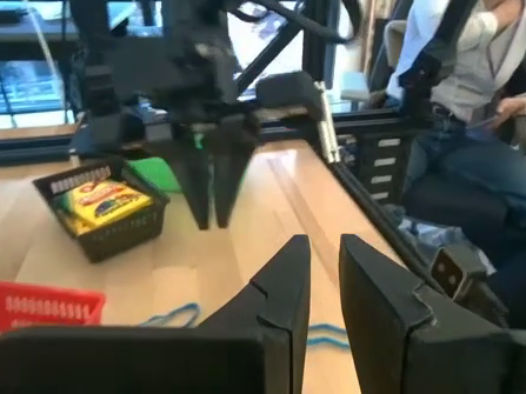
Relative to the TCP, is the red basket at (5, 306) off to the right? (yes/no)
No
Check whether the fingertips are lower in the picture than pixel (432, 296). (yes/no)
No
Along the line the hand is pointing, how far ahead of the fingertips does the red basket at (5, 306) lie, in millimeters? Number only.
176
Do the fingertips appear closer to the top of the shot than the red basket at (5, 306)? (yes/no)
Yes
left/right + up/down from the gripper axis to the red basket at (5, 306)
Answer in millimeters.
left by 257, then down by 156
